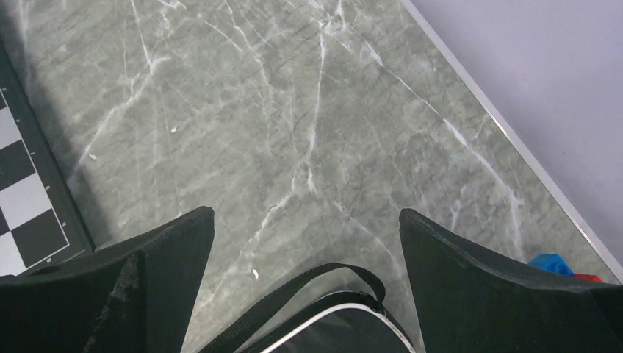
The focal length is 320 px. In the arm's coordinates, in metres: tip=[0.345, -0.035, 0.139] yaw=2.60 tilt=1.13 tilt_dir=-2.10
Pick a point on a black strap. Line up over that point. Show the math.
Black strap: at (239, 332)
Where the gripper would land: (315, 236)
Offset right in the picture ≈ -0.060 m
Offset up in the picture ≈ -0.076 m
Picture right, in the arm's axes = (cos(yaw), sin(yaw)) = (cos(2.60), sin(2.60)) = (-0.857, 0.516)
Picture up, in the arm's axes = (-sin(yaw), cos(yaw)) = (-0.516, -0.857)
Move = offset right × picture right + offset up × picture up = -0.060 × (-0.857, 0.516) + (-0.076) × (-0.516, -0.857) = (0.091, 0.034) m
Target = tip + move = (0.345, -0.035) + (0.091, 0.034) = (0.436, -0.001) m
Length of the move = √(0.091² + 0.034²) = 0.097 m
Lined up before the move (within 0.02 m)? 0.097 ≥ 0.02, so no
